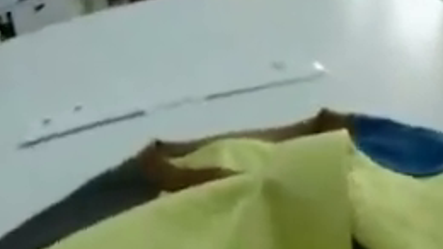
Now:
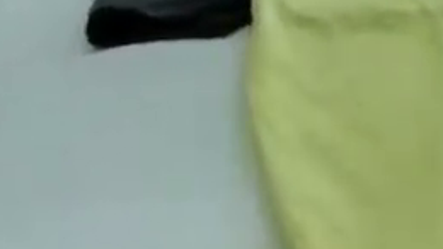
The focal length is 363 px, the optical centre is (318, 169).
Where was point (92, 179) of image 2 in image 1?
out of view
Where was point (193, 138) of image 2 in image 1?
out of view
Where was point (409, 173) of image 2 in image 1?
out of view
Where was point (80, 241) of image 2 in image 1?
out of view
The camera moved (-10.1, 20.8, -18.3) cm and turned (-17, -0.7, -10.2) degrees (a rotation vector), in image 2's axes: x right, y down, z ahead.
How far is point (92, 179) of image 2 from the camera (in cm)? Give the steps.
Match in image 1: out of view, so can't triangulate
Depth ~ 17.4 cm
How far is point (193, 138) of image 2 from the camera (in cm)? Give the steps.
Match in image 1: out of view, so can't triangulate
Depth ~ 19.2 cm
